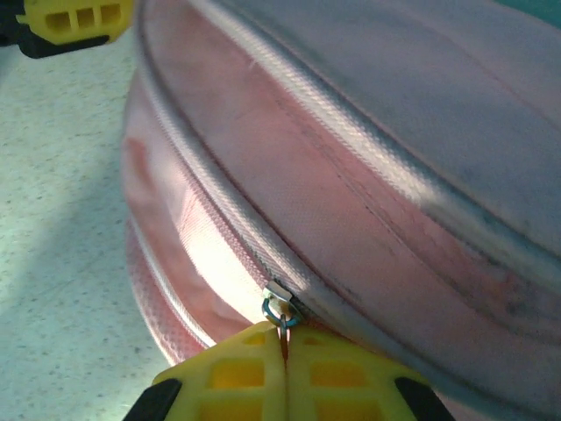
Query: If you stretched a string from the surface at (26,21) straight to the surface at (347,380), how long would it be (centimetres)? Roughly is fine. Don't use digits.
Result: seventeen centimetres
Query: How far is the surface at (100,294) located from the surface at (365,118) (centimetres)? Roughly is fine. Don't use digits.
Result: twenty-four centimetres
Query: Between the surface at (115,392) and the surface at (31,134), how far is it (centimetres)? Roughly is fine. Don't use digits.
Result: twenty-five centimetres
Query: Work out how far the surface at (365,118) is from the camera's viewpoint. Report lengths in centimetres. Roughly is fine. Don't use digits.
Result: eight centimetres
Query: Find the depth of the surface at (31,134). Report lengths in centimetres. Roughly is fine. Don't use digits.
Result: thirty-two centimetres
